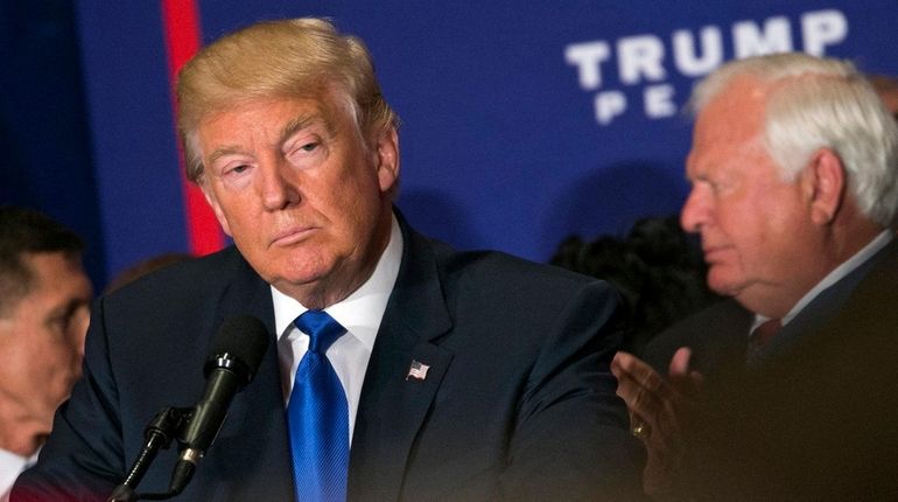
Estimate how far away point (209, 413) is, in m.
5.139
